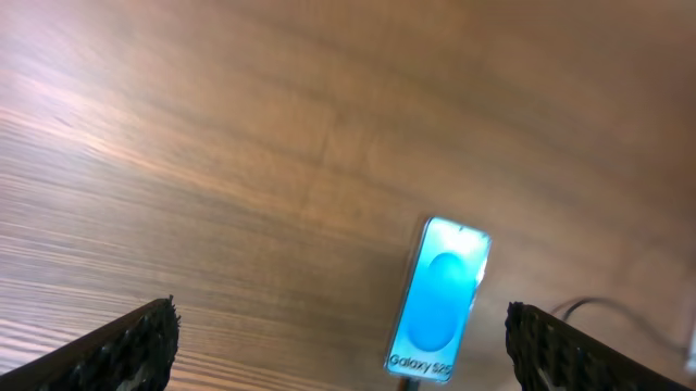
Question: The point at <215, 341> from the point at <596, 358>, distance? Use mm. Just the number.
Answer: 272

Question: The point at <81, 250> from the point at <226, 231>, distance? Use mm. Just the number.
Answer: 99

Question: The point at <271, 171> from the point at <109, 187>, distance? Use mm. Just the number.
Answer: 116

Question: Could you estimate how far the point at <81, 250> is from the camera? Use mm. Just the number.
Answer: 247

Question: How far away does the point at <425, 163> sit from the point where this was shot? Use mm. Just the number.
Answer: 330

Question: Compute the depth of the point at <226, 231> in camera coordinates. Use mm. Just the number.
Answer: 277

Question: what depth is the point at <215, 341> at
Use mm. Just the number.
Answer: 275

